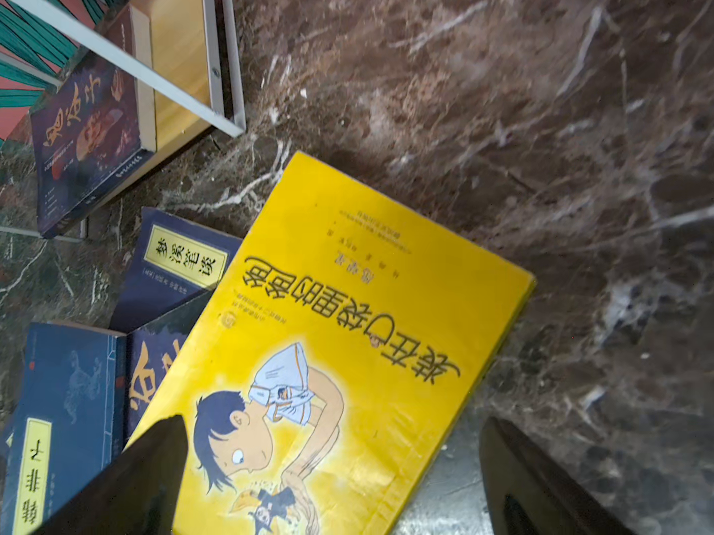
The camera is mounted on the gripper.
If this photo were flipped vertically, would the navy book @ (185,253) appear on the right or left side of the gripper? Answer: left
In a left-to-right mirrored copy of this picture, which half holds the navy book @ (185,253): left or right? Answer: right
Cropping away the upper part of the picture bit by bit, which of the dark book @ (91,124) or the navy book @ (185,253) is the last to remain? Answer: the navy book
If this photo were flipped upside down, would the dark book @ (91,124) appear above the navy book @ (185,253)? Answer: no
